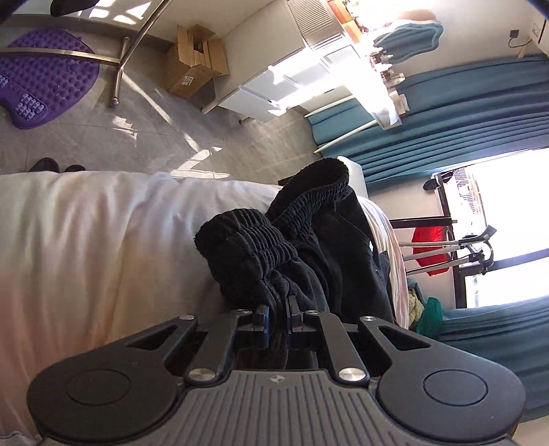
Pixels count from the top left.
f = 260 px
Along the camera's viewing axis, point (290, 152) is 180 centimeters out.
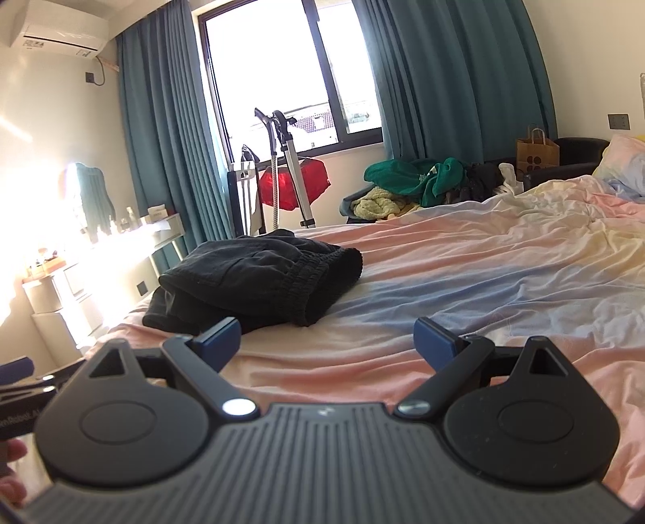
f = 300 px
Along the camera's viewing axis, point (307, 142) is 210 centimeters out.
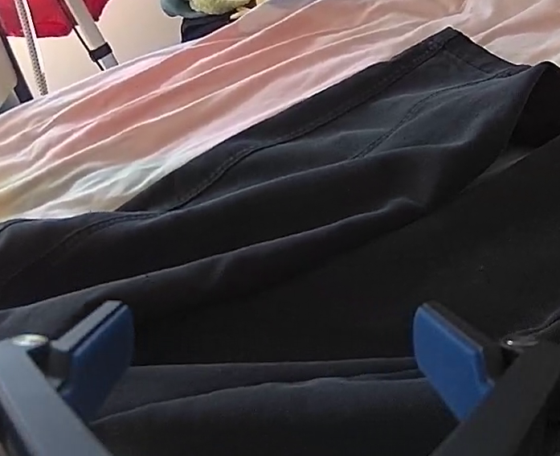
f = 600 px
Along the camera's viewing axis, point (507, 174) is 34 centimeters out.
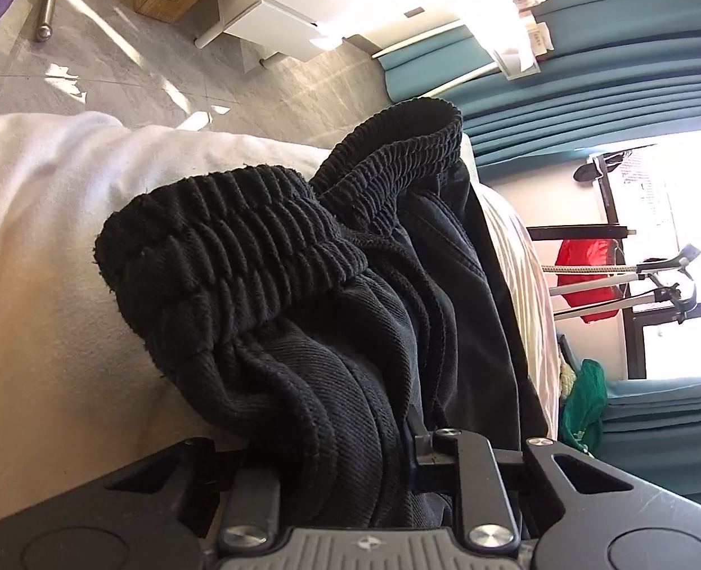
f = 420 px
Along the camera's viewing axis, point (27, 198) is 14 centimeters out.
